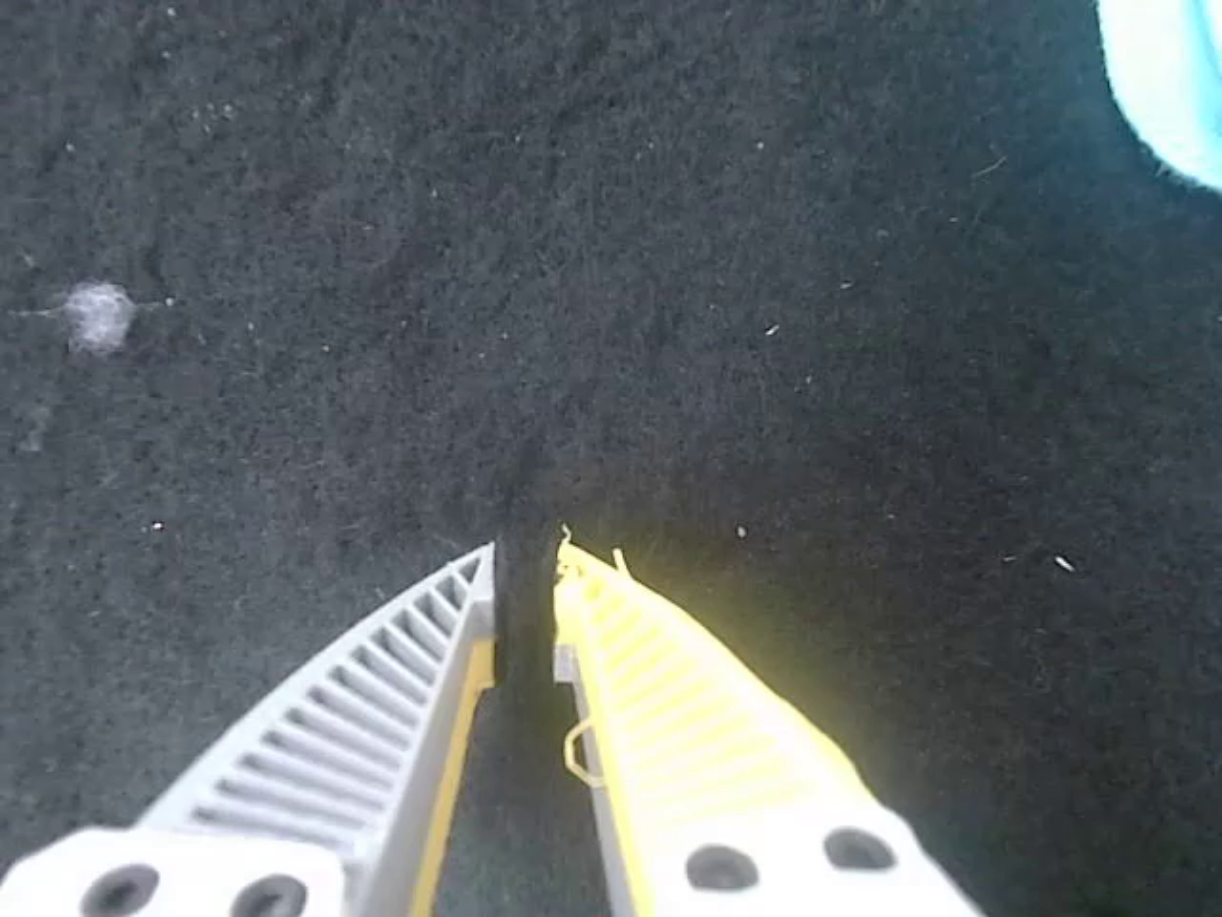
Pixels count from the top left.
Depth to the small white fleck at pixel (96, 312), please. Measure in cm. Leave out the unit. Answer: 14.1
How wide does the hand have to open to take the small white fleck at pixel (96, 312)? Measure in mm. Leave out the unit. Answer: 11
